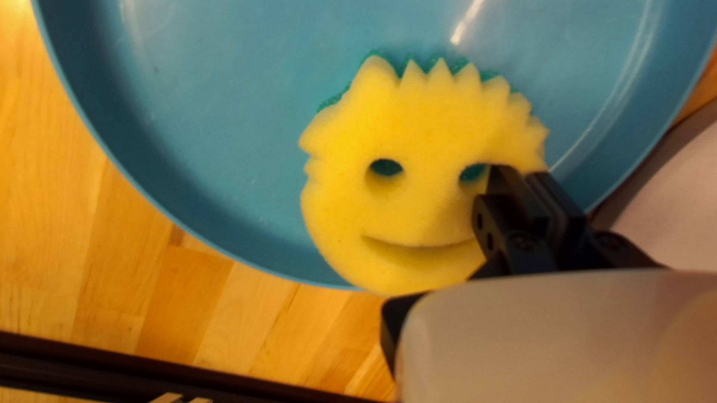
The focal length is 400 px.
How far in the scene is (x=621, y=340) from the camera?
66 mm

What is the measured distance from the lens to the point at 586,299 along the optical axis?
0.241 feet

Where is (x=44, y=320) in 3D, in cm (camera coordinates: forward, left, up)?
(22.4, 17.5, -6.8)

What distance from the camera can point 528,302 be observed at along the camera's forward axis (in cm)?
7.3

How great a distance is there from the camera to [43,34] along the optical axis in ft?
0.421

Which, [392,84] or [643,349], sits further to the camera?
[392,84]

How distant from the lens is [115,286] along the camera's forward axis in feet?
0.712

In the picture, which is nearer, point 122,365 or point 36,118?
point 36,118

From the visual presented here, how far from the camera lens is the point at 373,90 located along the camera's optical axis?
0.441 feet

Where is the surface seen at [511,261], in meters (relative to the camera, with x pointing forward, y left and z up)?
(0.105, -0.041, -0.016)

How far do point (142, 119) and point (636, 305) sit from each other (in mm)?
177

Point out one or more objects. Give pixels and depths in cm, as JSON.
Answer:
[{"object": "blue plate", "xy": [217, 134], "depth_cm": 17.6}, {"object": "sponge", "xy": [418, 202], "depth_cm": 15.3}]

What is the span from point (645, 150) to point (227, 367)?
0.266 metres

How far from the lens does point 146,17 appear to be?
5.95 inches

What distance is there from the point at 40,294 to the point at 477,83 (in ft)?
0.800

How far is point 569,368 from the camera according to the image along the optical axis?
0.062m

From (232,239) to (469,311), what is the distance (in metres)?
0.138

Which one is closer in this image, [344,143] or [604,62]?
[344,143]
